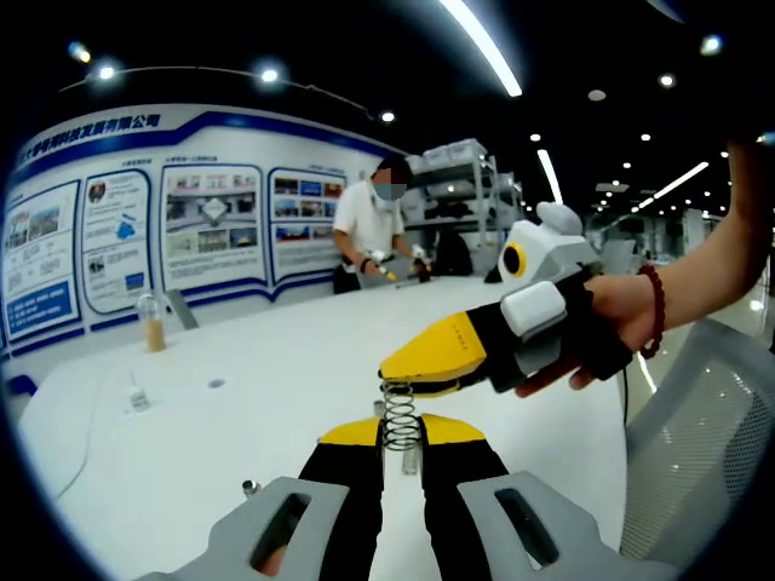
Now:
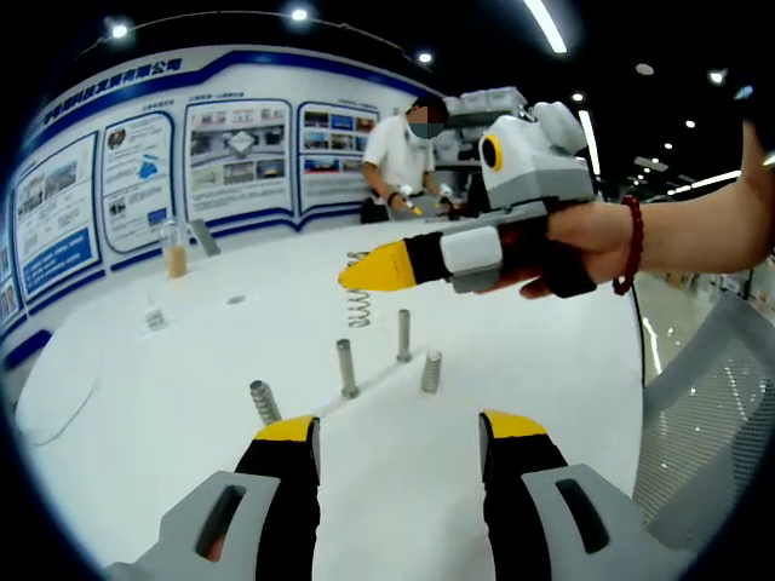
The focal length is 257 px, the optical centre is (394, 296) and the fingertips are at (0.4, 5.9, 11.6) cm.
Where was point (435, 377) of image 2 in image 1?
[415, 459]
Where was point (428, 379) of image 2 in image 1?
[408, 462]
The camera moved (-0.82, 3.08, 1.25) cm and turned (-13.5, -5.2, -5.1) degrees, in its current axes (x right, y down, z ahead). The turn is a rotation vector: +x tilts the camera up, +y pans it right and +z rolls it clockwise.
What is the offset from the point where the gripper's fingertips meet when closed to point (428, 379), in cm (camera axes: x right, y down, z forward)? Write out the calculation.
In image 1: (408, 462)
Lens distortion: large, but it has little effect on this depth
Corrected for the turn = (408, 462) rotated by (13.5, 5.2, 5.1) degrees = (418, 389)
Shift in x = 418 − 428 = -10 px
Pixels from centre = 418 − 394 = 24 px
Depth = (focal length × move right − pixels from centre × move ahead) ÷ shift = (257 × (-0.82) − 24 × 1.25) ÷ (-10) = (-210.74 − 30) ÷ (-10) = -240.74 ÷ (-10) = 24.1 cm
Right of the camera ≈ 3.3 cm
Down from the camera ≈ 8.1 cm
From the fingertips = (right, down, depth) − fingertips = (3.3, 8.1, 24.1) − (0.4, 5.9, 11.6) = (2.9, 2.2, 12.5) cm
Between the fingers? no
